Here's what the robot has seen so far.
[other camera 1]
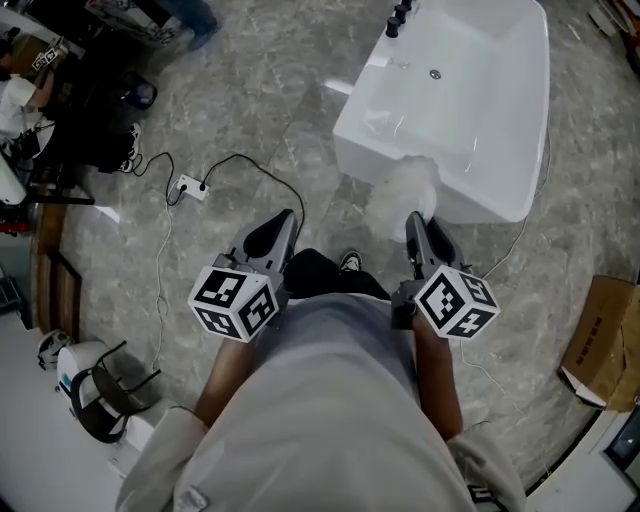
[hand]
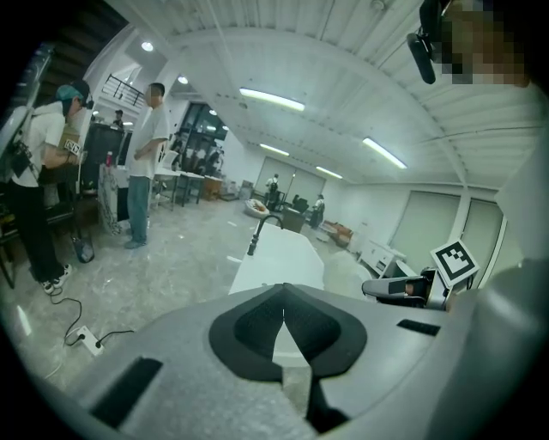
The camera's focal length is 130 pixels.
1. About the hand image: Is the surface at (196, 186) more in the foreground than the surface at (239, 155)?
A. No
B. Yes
B.
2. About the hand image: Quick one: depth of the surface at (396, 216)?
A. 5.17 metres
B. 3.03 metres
B.
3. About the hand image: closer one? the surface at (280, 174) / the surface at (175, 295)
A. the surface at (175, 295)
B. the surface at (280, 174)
A.
